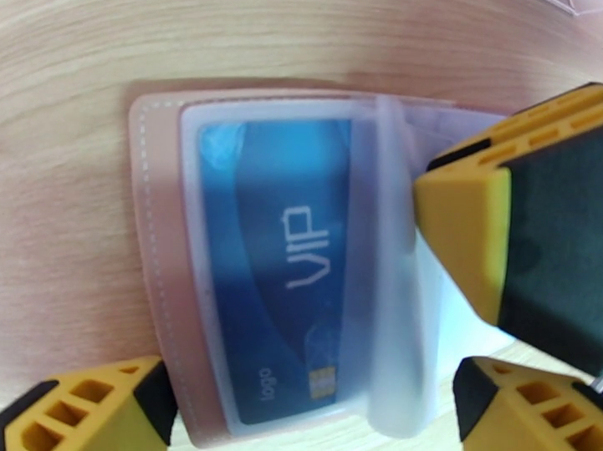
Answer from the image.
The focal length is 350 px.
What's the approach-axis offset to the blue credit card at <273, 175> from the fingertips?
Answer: Something like 2.5 centimetres.
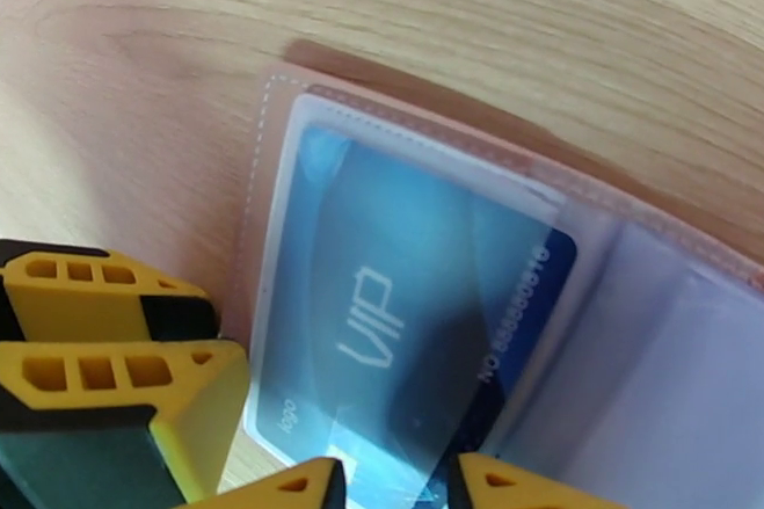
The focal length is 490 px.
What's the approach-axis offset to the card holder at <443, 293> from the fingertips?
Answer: Something like 1.4 centimetres.
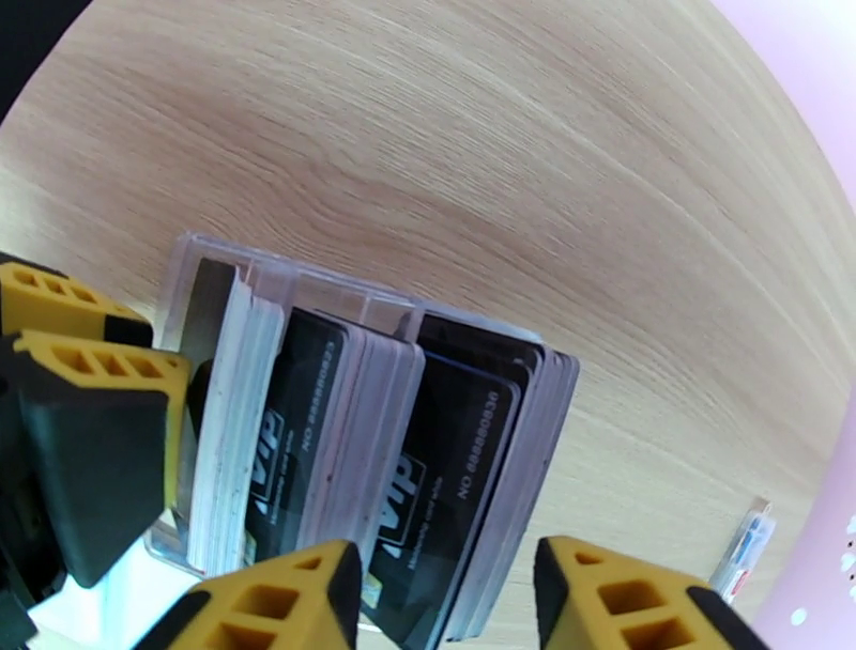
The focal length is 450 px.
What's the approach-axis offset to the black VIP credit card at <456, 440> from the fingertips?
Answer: Something like 2.4 centimetres.
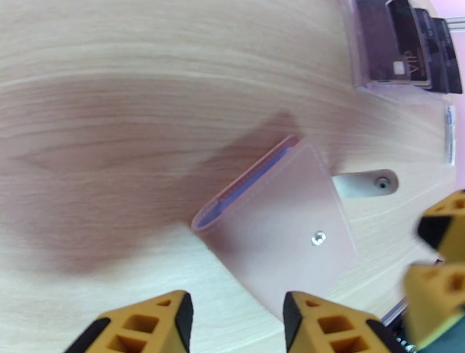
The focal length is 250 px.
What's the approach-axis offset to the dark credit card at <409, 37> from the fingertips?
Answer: Something like 10.6 centimetres.
